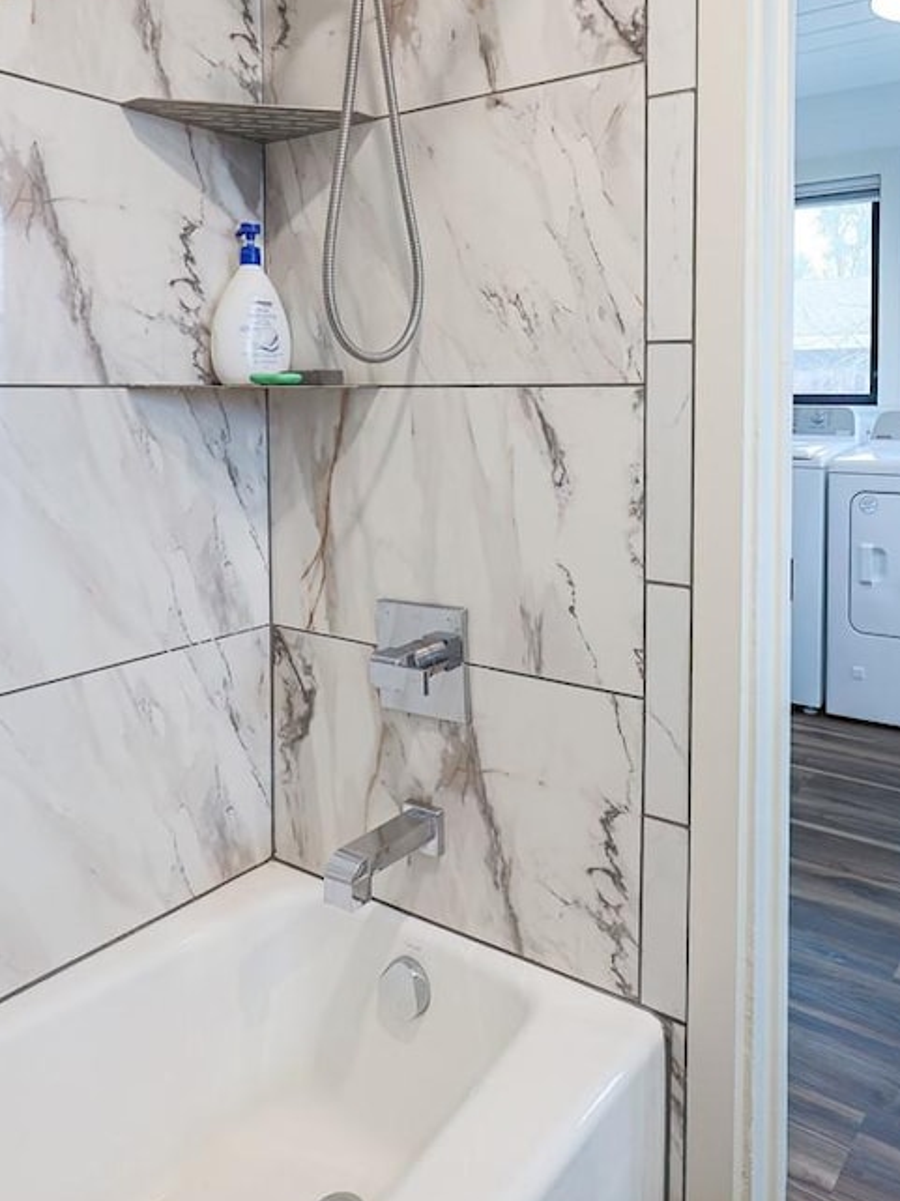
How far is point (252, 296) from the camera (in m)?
1.394
